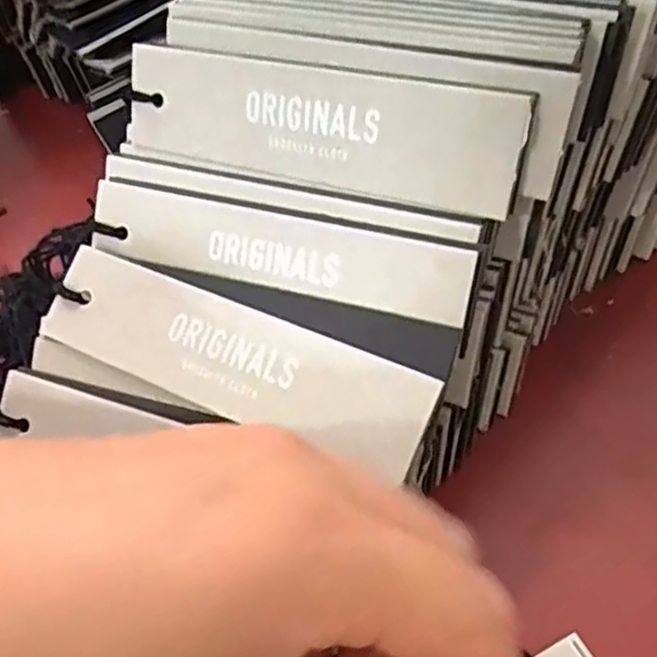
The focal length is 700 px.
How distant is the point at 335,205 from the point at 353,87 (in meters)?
0.033

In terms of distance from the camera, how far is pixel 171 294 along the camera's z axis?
21.4 centimetres

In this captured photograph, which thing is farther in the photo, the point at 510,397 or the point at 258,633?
the point at 510,397

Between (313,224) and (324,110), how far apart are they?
3.2 cm

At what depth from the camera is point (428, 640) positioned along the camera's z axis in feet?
0.391

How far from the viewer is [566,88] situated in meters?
0.172

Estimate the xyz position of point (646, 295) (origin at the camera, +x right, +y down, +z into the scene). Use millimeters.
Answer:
(122, -13, 267)

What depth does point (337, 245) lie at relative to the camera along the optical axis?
0.657 ft

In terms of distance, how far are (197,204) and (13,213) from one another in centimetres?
19.1

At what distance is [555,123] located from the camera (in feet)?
0.577

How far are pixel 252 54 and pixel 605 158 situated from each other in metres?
0.112

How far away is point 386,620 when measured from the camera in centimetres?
11.5

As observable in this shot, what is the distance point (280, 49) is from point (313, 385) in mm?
97

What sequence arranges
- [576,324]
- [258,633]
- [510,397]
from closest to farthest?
1. [258,633]
2. [510,397]
3. [576,324]

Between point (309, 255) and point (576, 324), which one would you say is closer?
point (309, 255)

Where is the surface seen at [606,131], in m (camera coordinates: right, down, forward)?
(0.082, -0.058, 0.206)

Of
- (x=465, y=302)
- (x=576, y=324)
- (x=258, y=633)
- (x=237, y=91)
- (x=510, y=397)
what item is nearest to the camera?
(x=258, y=633)

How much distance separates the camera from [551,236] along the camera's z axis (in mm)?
223

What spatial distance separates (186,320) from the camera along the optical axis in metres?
0.210

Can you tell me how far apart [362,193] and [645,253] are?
139 millimetres

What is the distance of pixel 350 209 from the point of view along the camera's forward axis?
200 millimetres

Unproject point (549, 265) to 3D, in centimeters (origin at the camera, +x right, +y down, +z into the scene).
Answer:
(7.3, -2.1, 23.0)

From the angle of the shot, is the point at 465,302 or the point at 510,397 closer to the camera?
the point at 465,302
